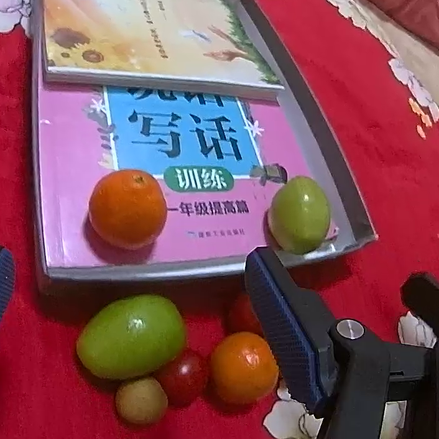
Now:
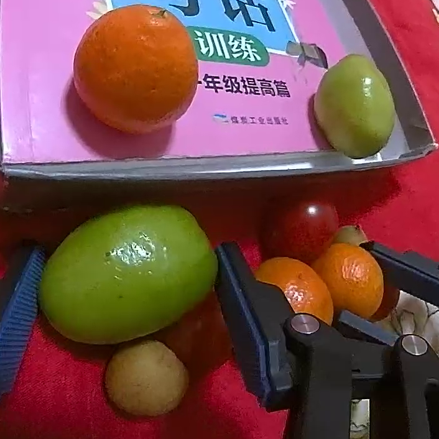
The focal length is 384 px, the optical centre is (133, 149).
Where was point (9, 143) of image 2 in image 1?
[49, 256]
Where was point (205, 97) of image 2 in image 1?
[180, 220]
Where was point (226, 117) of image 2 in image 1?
[194, 233]
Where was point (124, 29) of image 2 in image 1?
[117, 190]
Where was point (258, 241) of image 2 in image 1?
[217, 318]
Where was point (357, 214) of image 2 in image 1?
hidden
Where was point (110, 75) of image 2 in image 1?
[109, 219]
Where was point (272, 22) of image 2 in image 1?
[240, 151]
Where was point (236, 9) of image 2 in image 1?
[210, 146]
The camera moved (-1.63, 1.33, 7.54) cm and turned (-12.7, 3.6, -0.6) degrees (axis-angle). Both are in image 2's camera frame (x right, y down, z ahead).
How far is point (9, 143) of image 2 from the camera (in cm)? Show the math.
Match in image 1: (49, 256)
Lens distortion: too large to triangulate
Estimated depth ≈ 11.8 cm
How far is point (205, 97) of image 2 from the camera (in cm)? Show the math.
Match in image 1: (180, 220)
Lens distortion: small
Without the rotation = (180, 220) rotated by (12.7, -3.6, 0.6) degrees = (155, 134)
Disparity in x = 155 - 205 = -50 px
Pixels from centre = 155 - 133 = 22 px
Depth = (focal length * move right - pixels from centre * move ahead) / disparity = (384 * (-1.63) - 22 * 7.54) / (-50) = (-625.92 - 165.88) / (-50) = -791.8 / (-50) = 15.8 cm
